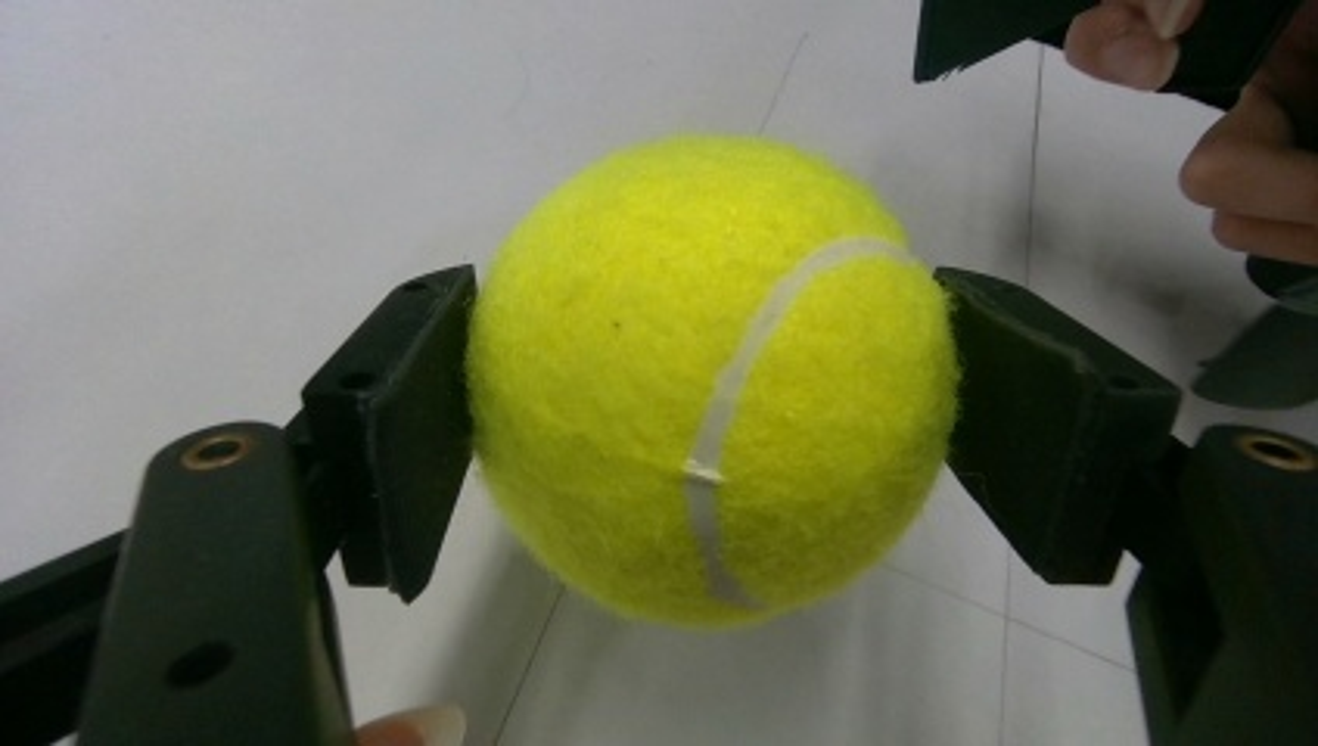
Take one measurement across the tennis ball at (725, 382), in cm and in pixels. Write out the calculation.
Actual size ≈ 6.1 cm
Edges: (470, 382), (955, 382)
Apparent size = 955 - 470 = 485 px
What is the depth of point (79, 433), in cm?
12.6
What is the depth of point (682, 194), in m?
0.07
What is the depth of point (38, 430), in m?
0.12
